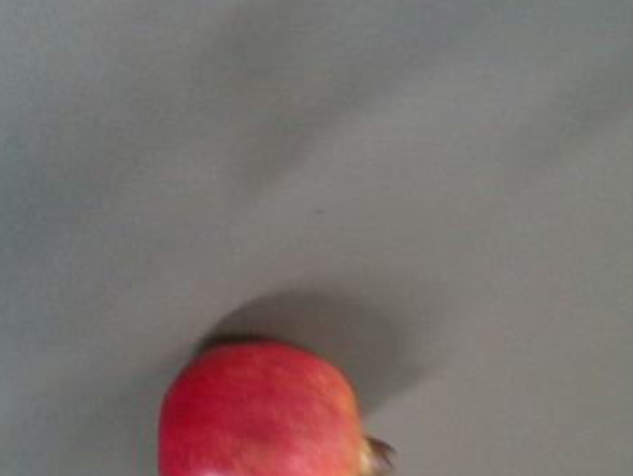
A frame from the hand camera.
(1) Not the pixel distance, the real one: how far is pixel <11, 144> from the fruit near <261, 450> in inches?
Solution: ~5.1 inches
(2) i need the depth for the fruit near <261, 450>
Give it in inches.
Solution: ~8.8 inches
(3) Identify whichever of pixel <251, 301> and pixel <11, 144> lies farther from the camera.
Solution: pixel <251, 301>
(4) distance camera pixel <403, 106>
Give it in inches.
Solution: ~9.4 inches
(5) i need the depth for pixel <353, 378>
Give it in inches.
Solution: ~11.5 inches
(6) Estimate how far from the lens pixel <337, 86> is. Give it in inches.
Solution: ~9.1 inches
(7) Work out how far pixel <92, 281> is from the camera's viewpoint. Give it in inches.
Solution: ~9.9 inches
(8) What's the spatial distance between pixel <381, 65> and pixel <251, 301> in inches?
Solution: ~3.9 inches
